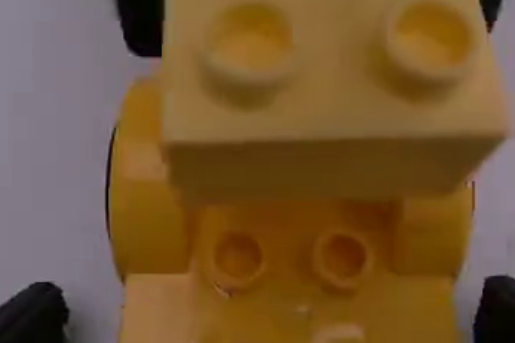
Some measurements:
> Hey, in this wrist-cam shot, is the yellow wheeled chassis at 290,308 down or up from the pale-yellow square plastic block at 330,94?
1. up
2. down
2
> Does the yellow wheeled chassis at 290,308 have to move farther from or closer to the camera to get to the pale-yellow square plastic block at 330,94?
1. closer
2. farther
1
